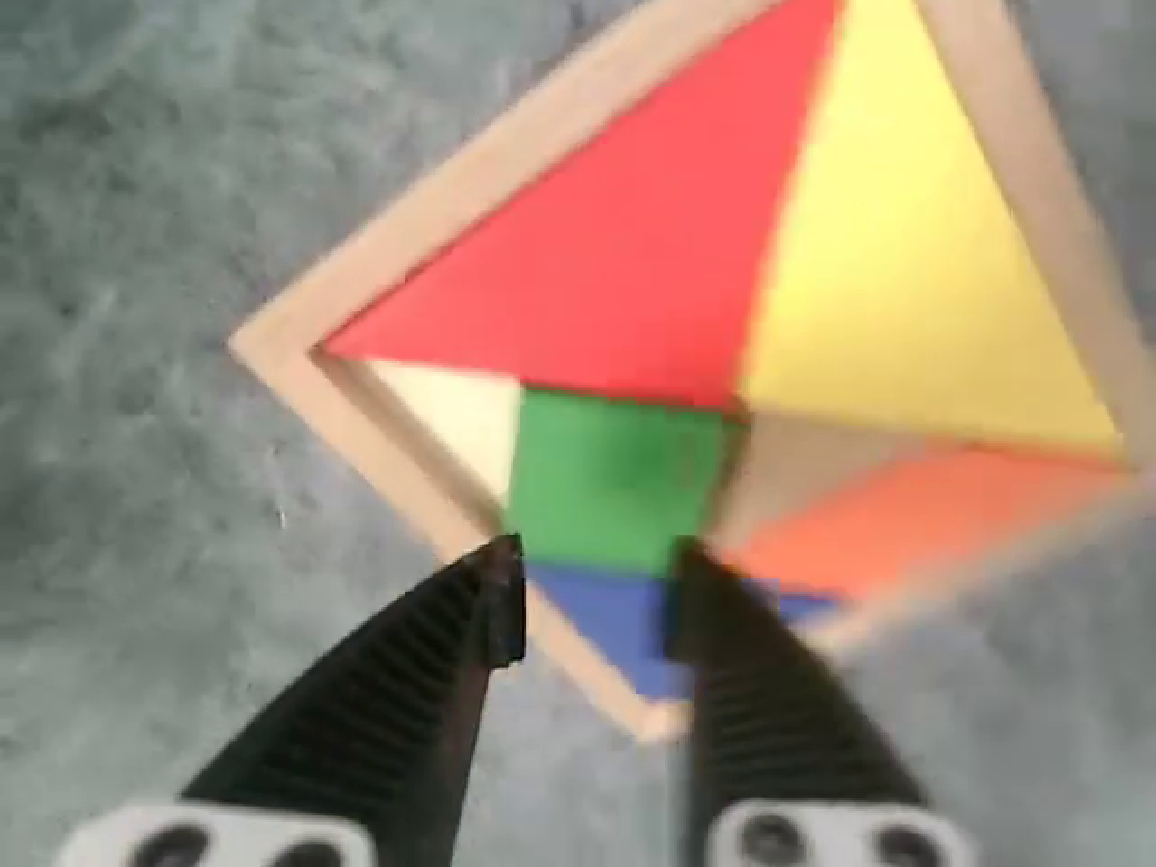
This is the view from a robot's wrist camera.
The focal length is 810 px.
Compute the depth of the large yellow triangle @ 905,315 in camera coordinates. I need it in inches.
approx. 5.3 in
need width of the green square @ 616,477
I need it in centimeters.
approx. 3.7 cm
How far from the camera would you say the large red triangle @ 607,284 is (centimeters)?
approx. 13.4 cm
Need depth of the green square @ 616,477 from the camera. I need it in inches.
approx. 5.9 in
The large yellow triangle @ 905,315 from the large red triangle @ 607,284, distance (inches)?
approx. 1.9 in
